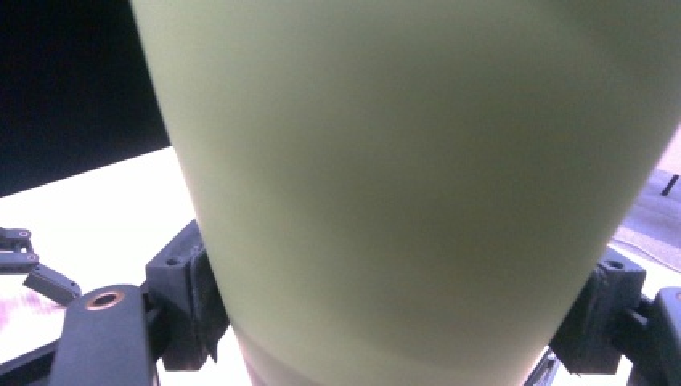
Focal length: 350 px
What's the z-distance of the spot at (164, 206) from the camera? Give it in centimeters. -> Around 40.9 centimeters.
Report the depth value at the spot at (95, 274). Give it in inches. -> 12.7 inches.
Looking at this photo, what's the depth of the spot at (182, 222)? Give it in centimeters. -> It's roughly 38.7 centimeters from the lens.
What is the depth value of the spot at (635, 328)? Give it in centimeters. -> Roughly 6.5 centimeters from the viewpoint.
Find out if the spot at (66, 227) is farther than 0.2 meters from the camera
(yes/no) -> yes
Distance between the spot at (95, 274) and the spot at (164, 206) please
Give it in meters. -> My estimate is 0.107 meters.
